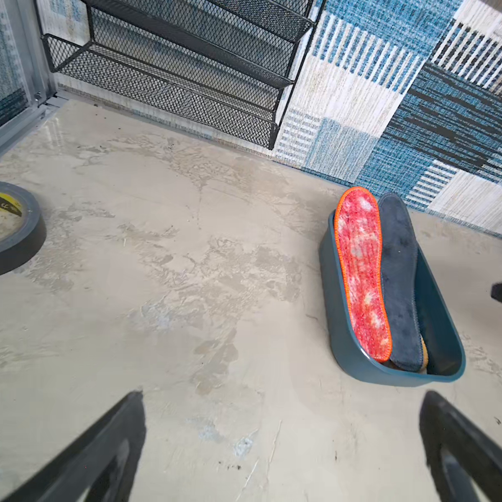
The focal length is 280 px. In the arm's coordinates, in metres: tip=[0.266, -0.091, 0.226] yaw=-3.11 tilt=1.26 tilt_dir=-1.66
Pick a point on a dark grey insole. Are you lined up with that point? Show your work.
Dark grey insole: pixel (399, 249)
Where the gripper would land, going straight down: (199, 480)
Offset right in the picture: about 0.240 m
Offset up in the picture: about 0.265 m
Picture right, in the arm's axes = (cos(yaw), sin(yaw)) = (cos(-3.11), sin(-3.11)) = (-1.000, -0.032)
Picture up, in the arm's axes = (-sin(yaw), cos(yaw)) = (0.032, -1.000)
Move = offset right * picture right + offset up * picture up = 0.240 * (-1.000, -0.032) + 0.265 * (0.032, -1.000) = (-0.232, -0.273) m
Goal = tip + move = (0.266, -0.091) + (-0.232, -0.273) = (0.034, -0.364) m
Length of the move = sqrt((-0.232)^2 + (-0.273)^2) = 0.358 m
Lined up (within 0.02 m)? 0.358 >= 0.02, so no
